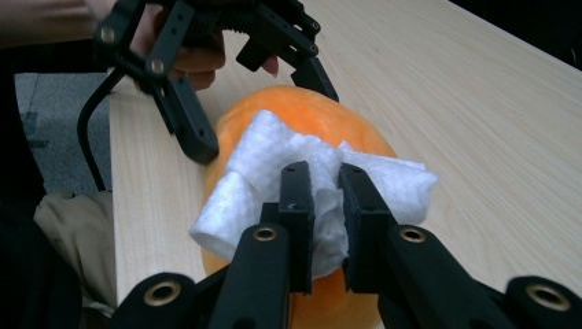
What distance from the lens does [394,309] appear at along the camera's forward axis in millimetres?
65

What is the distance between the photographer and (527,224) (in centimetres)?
23.8

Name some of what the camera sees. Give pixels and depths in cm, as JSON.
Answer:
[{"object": "white wipe", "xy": [275, 165], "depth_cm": 10.5}]

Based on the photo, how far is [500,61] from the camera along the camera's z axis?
0.424 metres

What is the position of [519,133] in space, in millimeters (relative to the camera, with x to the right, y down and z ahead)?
(243, -33, 315)

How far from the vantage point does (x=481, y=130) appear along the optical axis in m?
0.314

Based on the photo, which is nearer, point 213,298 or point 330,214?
point 213,298

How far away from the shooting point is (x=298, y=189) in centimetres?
8.2

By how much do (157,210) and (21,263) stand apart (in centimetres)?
13.9

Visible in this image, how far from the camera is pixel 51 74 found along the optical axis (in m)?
1.454

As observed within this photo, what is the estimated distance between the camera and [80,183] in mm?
1049

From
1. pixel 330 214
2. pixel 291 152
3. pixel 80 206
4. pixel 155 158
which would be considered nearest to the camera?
pixel 330 214

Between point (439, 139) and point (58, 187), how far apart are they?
3.973ft

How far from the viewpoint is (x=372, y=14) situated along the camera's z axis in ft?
1.654

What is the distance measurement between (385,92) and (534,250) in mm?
210

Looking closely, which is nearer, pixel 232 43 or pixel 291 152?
pixel 291 152

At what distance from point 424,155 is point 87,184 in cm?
114.0

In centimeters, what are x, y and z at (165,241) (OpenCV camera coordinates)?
(-8.8, 5.4, 20.8)
